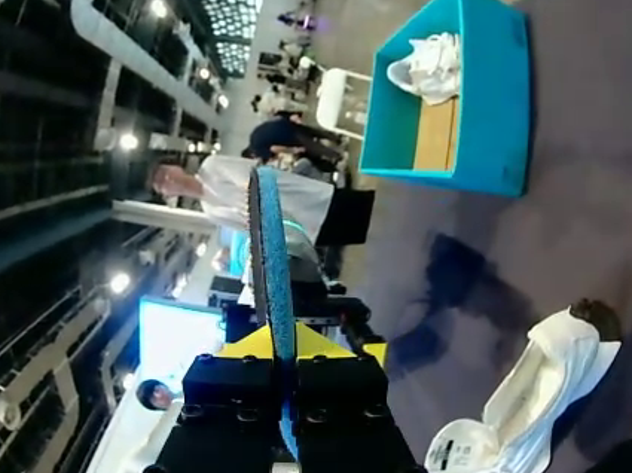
checking depth order, pixel x=133, y=348 or pixel x=469, y=310 nearer the camera? Tell me briefly.
I'd say pixel x=469, y=310.

checking depth order, pixel x=214, y=79 or pixel x=94, y=441 nearer the camera? Tell me briefly.
I'd say pixel x=94, y=441.

checking depth order, pixel x=57, y=298 or pixel x=293, y=46 nearer the camera? Tell me briefly.
I'd say pixel x=57, y=298.

What's the depth of pixel x=186, y=241 in this frame (m)? Tell me briefly.
6.58 m or so.

how far apart pixel x=469, y=310 and pixel x=57, y=298
(in m) Tell me briefly.
Looks like 5.52 m.

